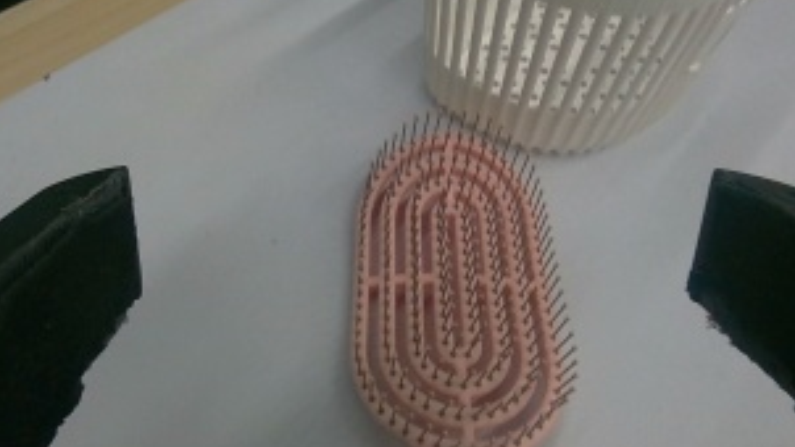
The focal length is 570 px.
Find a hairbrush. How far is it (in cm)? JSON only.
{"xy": [464, 290], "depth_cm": 20.0}
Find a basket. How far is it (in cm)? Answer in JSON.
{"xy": [606, 3], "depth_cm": 17.9}
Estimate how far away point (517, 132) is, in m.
0.242
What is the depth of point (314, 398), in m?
0.192
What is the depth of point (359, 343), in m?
0.194
